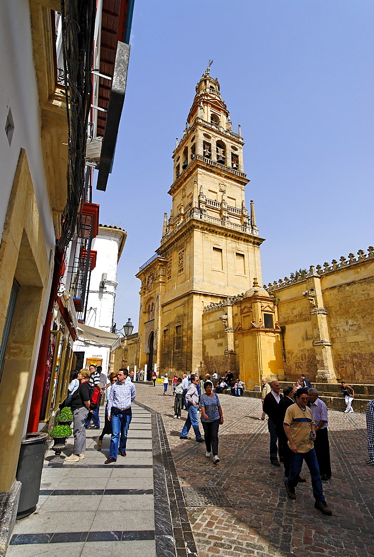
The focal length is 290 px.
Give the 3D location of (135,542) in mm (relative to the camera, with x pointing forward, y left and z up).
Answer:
(2758, 484, -2493)

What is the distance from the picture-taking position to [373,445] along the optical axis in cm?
406

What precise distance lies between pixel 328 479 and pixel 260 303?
40.4ft

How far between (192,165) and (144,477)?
29005 mm

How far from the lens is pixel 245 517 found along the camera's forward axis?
3.36 m

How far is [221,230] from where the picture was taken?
86.4ft

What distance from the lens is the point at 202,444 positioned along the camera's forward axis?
6.82 metres

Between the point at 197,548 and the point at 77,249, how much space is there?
424 inches

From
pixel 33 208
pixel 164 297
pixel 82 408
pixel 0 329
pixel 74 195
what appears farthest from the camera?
pixel 164 297

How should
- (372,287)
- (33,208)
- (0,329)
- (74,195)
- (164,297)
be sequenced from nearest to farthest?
(0,329) → (33,208) → (74,195) → (372,287) → (164,297)

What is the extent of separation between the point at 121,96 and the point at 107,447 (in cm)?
647

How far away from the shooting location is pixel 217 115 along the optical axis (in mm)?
35562

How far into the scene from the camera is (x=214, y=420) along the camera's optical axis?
5648 millimetres

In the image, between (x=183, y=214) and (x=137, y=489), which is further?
(x=183, y=214)

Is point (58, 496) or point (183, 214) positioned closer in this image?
point (58, 496)

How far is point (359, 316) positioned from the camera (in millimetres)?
13250

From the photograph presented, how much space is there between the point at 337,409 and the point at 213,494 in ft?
30.1

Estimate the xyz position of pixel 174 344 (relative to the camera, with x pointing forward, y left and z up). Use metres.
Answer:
(25.41, 1.12, -5.75)

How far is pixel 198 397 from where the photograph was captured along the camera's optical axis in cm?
733

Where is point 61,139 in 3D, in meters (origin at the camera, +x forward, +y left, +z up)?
(3.32, 1.42, 1.58)

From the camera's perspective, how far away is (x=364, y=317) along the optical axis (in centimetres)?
1305

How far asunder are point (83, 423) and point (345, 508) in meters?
4.26
